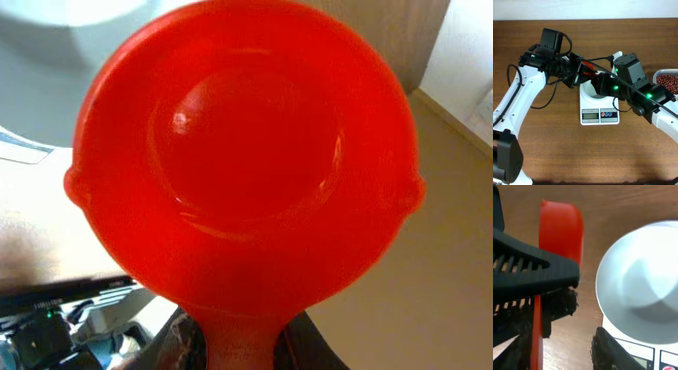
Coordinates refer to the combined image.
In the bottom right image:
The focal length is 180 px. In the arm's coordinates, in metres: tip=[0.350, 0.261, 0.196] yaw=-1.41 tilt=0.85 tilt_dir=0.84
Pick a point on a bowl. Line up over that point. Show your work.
Bowl: at (658, 284)
Going straight down, the gripper lands at: (642, 318)
Error right in the picture ≈ 0.020 m
Error up in the picture ≈ 0.039 m
Picture right, in the arm's axes = (cos(yaw), sin(yaw)) = (cos(-1.41), sin(-1.41)) = (0.160, -0.987)
Picture up, in the arm's axes = (-sin(yaw), cos(yaw)) = (0.987, 0.160)
Move = error right × picture right + error up × picture up = 0.020 × (0.160, -0.987) + 0.039 × (0.987, 0.160) = (0.042, -0.014) m
Goal = tip + move = (0.350, 0.261) + (0.042, -0.014) = (0.392, 0.247) m
Length of the move = √(0.042² + (-0.014)²) = 0.044 m
Lined up already (within 0.02 m)? 0.044 ≥ 0.02, so no
